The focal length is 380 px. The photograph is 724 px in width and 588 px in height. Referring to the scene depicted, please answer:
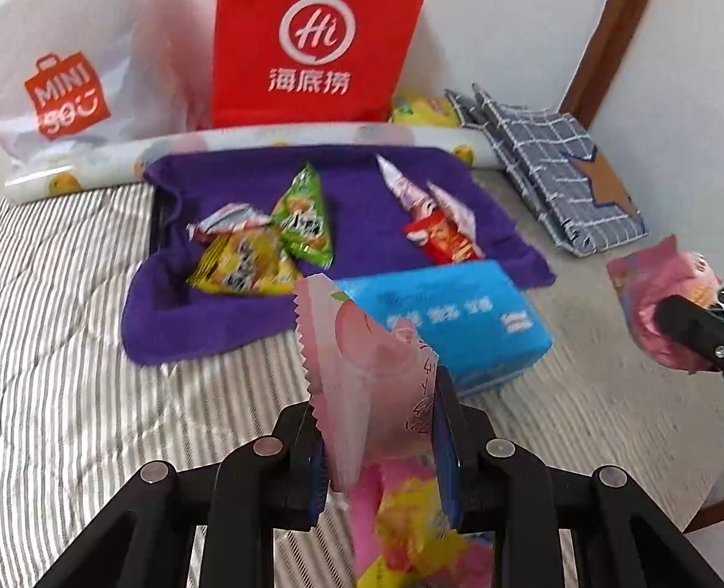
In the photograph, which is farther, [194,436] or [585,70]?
[585,70]

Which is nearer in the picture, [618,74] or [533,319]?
[533,319]

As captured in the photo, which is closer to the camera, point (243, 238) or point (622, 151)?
point (243, 238)

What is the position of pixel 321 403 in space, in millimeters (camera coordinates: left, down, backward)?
(10, 28, -94)

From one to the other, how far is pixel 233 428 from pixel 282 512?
17.1cm

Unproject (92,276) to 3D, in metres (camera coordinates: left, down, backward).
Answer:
(0.234, -0.013, -0.265)

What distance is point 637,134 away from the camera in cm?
53.4

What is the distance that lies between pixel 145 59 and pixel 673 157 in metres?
0.80

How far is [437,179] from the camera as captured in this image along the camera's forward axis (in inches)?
17.12

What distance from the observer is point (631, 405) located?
28.1cm

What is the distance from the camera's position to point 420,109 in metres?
0.50

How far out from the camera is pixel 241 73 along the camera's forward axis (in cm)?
35.7

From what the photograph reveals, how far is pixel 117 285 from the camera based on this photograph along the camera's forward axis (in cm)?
26.6

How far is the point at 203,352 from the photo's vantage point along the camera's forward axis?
24.1 centimetres

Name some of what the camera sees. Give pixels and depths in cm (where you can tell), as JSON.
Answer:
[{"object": "red pack", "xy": [441, 244], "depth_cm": 33.3}, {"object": "white plastic bag", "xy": [65, 48]}, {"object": "yellow snack pack", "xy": [243, 268], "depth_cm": 24.7}, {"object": "purple towel", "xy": [230, 317], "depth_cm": 23.3}, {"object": "blue tissue pack", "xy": [457, 323], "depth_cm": 23.0}, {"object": "thin pale pink packet", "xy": [365, 372], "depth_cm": 10.2}]

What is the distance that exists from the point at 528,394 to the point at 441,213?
189mm

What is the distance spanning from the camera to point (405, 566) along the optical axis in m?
0.14

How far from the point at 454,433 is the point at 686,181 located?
0.70 metres
